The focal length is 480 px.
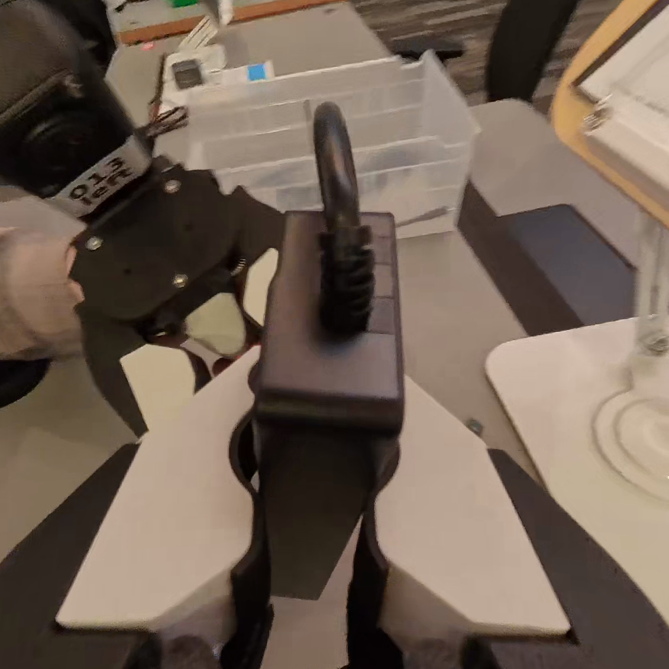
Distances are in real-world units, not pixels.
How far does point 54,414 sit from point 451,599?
0.41 meters

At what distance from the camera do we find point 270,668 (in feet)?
0.77

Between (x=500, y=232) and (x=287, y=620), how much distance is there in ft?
1.35

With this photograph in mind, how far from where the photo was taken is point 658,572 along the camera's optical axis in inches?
10.03

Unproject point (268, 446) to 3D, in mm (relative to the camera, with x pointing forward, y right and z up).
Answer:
(79, -11, -20)

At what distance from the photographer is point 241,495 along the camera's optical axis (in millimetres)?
78

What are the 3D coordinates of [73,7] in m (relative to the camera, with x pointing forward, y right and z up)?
(2.242, -1.150, 1.386)

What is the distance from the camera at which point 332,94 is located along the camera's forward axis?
603mm

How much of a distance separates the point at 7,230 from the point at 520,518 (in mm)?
377

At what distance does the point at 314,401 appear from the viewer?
7.4cm

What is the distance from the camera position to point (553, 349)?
15.00 inches

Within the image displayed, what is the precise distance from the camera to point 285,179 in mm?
452

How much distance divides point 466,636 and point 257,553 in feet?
0.10

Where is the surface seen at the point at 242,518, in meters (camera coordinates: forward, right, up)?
(0.074, -0.015, -0.031)

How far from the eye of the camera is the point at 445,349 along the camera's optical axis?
1.302ft

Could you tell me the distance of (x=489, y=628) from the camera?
0.06 meters

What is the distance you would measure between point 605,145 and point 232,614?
26.4 centimetres
